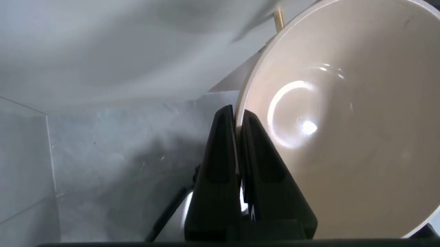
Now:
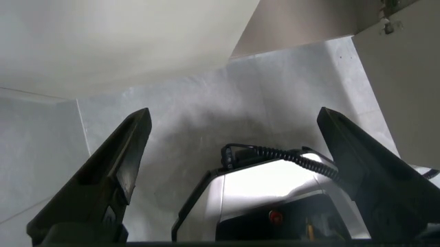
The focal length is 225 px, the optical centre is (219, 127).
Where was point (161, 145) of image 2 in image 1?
[131, 165]
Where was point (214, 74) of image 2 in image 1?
[186, 104]
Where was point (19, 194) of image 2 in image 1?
out of view
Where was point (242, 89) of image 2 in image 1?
[208, 119]
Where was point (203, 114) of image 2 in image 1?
[172, 138]
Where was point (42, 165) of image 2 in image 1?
[15, 179]
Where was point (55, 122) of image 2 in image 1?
[28, 136]
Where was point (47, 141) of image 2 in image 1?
[20, 155]
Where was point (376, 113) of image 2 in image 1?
hidden
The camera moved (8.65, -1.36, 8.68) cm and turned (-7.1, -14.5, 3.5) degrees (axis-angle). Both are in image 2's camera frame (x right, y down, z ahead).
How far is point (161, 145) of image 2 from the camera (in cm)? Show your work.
Same point in image 1: (131, 165)
Lens distortion: small
Without the rotation = (131, 165) rotated by (7.1, 14.5, -3.5) degrees = (194, 138)
Shift in x = 194 − 161 = 33 px
Pixels from centre = 194 − 219 = -25 px
Depth = (focal length × move right − pixels from centre × move ahead) ÷ shift = (225 × 8.65 − (-25) × 8.68) ÷ 33 = (1946.25 − (-217)) ÷ 33 = 2163.25 ÷ 33 = 65.6 cm
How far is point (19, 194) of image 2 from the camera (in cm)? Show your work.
Same point in image 1: out of view, so can't triangulate
Estimated depth ≈ 38.9 cm
